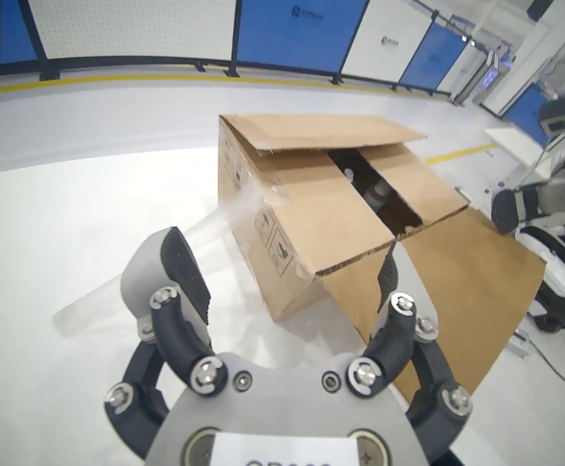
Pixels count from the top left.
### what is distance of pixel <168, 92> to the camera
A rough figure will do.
167 centimeters, roughly.

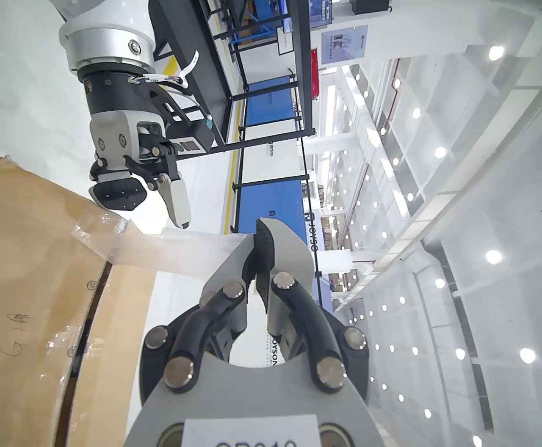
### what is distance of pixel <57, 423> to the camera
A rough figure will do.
18 centimeters, roughly.

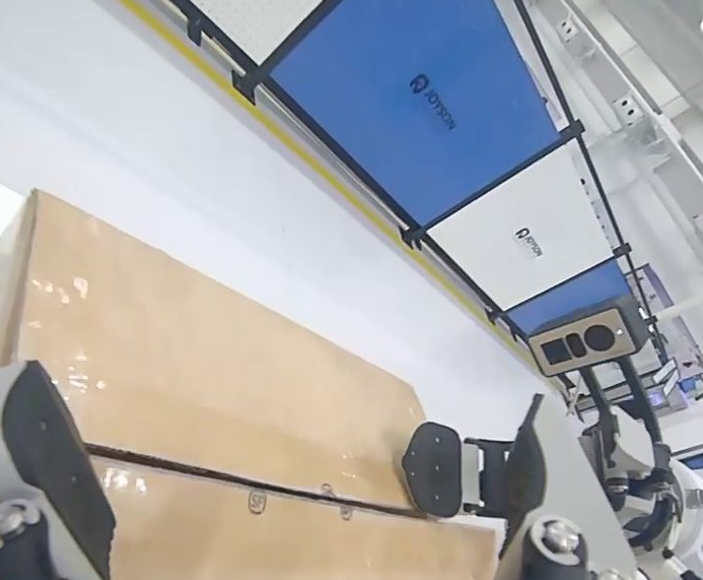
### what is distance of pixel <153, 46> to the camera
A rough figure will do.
199 centimeters, roughly.

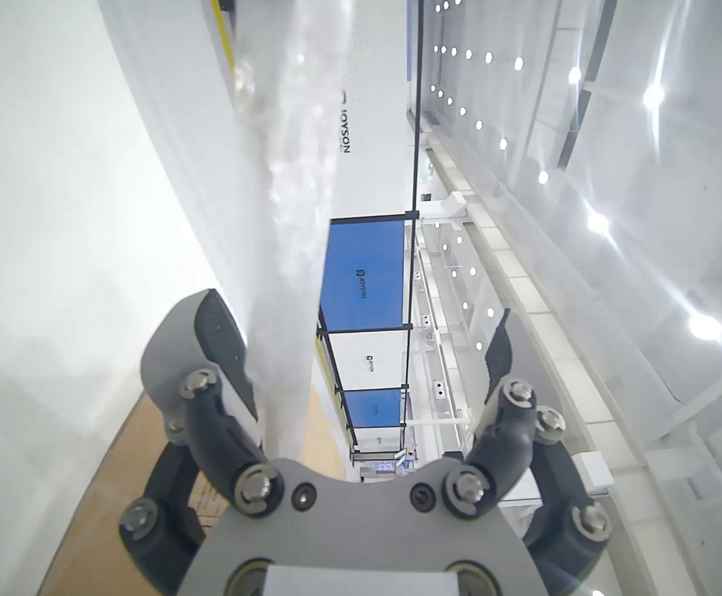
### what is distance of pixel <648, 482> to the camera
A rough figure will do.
602 centimeters, roughly.

